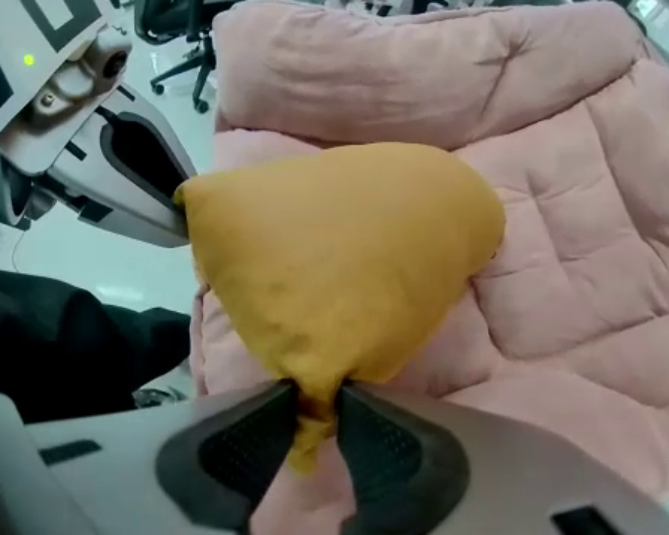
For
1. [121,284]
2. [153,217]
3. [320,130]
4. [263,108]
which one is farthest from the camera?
[121,284]

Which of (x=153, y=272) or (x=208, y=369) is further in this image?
(x=153, y=272)

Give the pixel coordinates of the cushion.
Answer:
(333,254)

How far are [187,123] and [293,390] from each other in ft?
3.969

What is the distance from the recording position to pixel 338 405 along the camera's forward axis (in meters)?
0.098

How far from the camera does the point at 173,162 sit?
0.413 feet

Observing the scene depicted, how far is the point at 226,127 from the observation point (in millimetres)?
267

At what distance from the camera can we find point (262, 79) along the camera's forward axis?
209mm

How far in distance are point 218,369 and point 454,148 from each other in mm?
477

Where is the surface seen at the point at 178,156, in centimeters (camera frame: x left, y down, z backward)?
(11.2, -8.2, -13.1)

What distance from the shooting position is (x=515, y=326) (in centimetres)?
27.1

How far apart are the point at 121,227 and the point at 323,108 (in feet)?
0.848

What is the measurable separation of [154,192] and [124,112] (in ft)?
0.192

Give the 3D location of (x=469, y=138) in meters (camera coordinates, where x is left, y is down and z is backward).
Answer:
(-0.232, -0.217, -0.326)

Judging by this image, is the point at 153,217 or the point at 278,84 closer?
the point at 153,217

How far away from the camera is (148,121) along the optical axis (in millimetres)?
105

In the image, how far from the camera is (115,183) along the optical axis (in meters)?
0.080

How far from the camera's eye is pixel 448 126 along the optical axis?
29.9 cm
